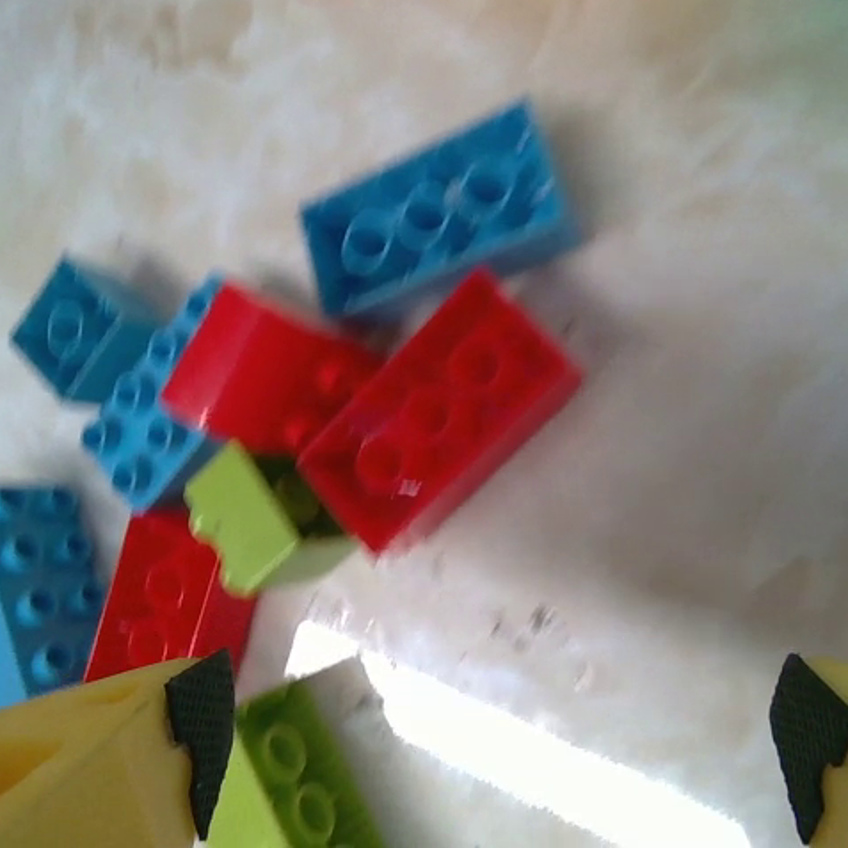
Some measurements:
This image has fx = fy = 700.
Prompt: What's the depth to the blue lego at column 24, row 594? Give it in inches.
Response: 7.5 inches.

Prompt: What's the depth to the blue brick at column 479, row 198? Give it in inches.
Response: 6.5 inches.

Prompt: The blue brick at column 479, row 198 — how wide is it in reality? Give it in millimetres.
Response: Around 33 millimetres, I'd say.

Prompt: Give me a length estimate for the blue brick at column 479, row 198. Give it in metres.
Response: I make the blue brick at column 479, row 198 about 0.063 metres.

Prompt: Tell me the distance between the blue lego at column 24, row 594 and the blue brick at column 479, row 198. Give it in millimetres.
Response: Roughly 163 millimetres.

